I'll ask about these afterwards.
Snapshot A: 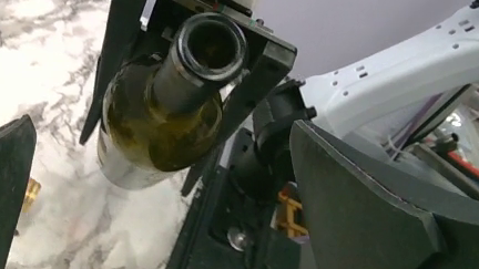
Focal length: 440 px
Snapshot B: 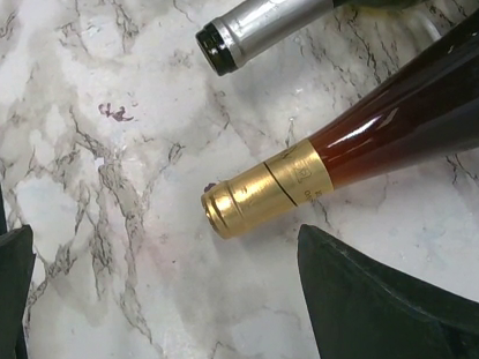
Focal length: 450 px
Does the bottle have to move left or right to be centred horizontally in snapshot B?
Left

